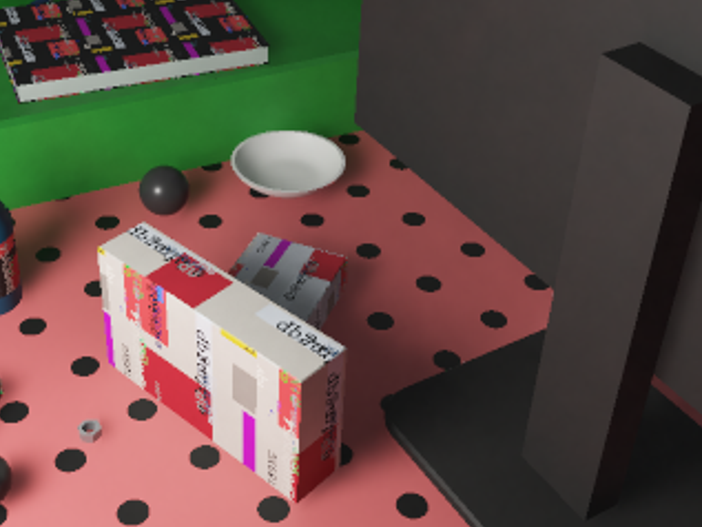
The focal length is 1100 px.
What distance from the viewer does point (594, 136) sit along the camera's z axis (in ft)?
1.751

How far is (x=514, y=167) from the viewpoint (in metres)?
0.639

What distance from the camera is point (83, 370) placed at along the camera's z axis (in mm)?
727

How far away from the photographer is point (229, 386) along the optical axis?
2.109 feet

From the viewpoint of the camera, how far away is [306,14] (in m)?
1.159

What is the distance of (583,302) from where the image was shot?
58.2cm

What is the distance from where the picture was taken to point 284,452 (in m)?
0.635

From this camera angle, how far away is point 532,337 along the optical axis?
2.502 ft

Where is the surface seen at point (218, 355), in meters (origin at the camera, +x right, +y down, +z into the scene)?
(-0.076, 0.052, 0.636)
